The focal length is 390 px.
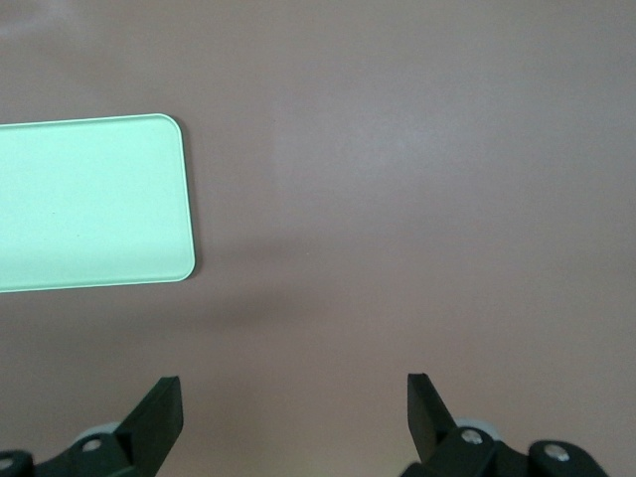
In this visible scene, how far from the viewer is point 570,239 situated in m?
0.62

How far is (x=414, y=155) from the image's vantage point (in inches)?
23.71

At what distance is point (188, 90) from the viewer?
594 millimetres

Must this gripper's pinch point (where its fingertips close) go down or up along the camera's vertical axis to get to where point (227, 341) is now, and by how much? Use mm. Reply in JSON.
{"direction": "down", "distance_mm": 111}

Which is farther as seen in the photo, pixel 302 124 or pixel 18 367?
pixel 18 367

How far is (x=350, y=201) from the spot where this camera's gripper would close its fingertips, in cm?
47.0

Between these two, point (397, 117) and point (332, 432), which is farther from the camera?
point (332, 432)

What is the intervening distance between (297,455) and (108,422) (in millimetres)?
338

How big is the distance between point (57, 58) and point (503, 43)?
0.69 meters

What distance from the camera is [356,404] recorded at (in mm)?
661

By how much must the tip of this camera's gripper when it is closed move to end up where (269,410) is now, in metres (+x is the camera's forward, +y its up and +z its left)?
(0.501, -0.237, 0.077)

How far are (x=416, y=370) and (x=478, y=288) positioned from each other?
6.76 inches

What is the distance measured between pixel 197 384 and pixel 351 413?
271 mm

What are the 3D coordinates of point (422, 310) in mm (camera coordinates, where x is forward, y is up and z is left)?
(636, -117, -169)

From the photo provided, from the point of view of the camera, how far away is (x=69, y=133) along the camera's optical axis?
60.0 centimetres

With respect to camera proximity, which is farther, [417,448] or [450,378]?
[450,378]

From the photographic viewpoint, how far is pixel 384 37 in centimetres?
57.8

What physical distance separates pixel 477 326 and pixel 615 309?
0.23 m

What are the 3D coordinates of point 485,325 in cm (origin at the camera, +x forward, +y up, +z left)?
(63.8, -14.2, -27.5)

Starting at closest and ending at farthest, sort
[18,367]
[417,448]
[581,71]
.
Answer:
1. [417,448]
2. [581,71]
3. [18,367]

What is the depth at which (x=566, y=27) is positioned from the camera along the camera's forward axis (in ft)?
1.88

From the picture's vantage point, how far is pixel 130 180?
61.0 centimetres

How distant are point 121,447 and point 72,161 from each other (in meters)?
0.63

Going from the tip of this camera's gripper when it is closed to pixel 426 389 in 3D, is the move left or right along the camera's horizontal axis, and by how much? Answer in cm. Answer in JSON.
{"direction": "right", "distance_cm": 4.7}

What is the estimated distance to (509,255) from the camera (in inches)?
24.45

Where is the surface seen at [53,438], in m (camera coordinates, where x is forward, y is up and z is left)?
(0.678, -0.354, 0.476)

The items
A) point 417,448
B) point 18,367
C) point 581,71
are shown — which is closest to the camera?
point 417,448
